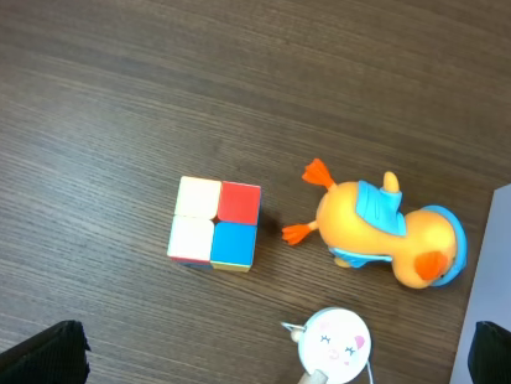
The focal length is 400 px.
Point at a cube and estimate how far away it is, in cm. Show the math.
Pixel: (234, 234)
Edge pixels: (230, 269), (236, 224)
Size in the image = √((236 - 230)² + (269 - 224)²) = 45 px
Real size ≈ 2.7 cm
Distance = focal length · real size / size in the image = 400 · 2.7 / 45 = 24.0 cm
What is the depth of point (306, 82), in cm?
32.7
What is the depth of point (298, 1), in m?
0.345
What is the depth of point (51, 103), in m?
0.297
